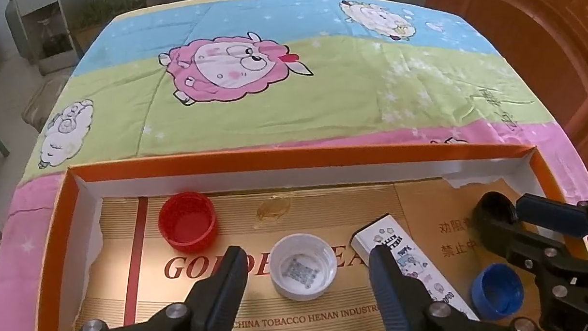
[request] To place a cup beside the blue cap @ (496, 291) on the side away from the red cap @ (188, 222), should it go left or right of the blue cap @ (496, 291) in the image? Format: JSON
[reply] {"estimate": "right"}
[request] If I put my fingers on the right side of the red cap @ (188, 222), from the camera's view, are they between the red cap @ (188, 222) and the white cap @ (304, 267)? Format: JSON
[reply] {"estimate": "yes"}
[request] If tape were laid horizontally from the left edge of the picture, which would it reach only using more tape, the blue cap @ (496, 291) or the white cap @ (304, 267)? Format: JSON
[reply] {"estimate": "the blue cap"}
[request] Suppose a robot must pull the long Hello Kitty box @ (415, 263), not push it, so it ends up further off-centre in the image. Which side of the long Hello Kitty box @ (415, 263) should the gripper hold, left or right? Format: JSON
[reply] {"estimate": "right"}
